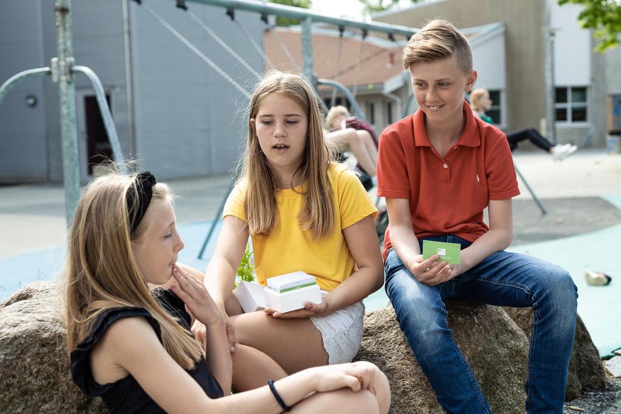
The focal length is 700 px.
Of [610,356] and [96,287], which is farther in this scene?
[610,356]

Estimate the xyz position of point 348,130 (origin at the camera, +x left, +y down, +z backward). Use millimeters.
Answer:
(-332, -675, -6156)

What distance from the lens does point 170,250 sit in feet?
6.36

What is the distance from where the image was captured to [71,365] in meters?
1.81

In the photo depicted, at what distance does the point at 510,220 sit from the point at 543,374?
66 cm

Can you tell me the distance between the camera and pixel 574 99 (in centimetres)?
2714

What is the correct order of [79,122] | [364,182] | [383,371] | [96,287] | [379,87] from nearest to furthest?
1. [96,287]
2. [383,371]
3. [364,182]
4. [79,122]
5. [379,87]

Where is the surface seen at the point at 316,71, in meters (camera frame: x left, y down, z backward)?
(-0.22, -4.73, -24.44)

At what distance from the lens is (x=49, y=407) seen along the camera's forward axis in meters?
2.19

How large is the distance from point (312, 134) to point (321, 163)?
12cm

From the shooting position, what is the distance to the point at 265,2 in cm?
608

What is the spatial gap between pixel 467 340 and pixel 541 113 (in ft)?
83.5

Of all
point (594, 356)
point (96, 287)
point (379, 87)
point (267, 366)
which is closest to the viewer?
point (96, 287)

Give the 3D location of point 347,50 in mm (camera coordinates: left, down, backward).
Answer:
(-1389, -5849, -26156)

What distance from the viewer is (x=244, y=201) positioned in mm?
2734

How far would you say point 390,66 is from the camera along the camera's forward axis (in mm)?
24266

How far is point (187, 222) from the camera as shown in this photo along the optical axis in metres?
9.18

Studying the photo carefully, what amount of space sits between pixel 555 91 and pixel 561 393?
26.4 m

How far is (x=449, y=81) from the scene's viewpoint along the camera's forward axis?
2.78m

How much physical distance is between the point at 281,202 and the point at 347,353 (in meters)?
0.62

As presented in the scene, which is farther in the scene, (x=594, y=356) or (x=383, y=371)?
(x=594, y=356)

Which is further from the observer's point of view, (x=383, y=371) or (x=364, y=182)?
(x=364, y=182)

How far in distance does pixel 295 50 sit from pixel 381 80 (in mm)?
3375
